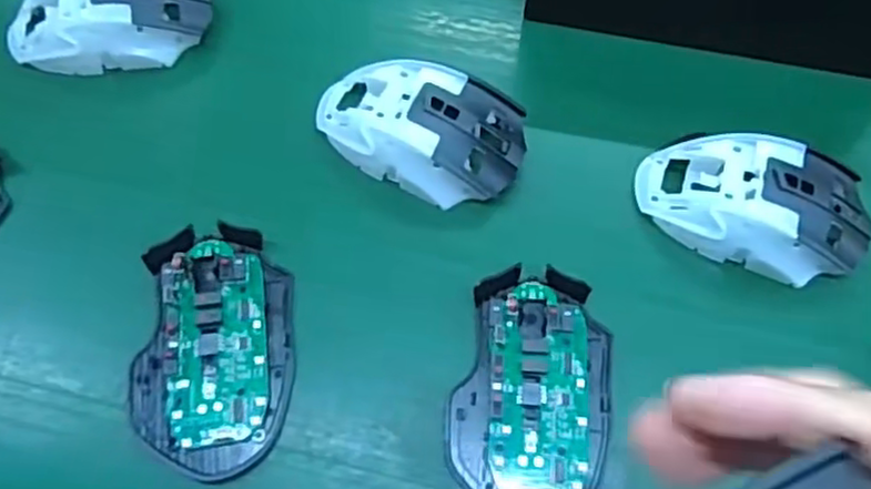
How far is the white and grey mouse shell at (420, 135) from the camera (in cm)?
41.2
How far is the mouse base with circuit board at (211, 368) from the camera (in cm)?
36.1
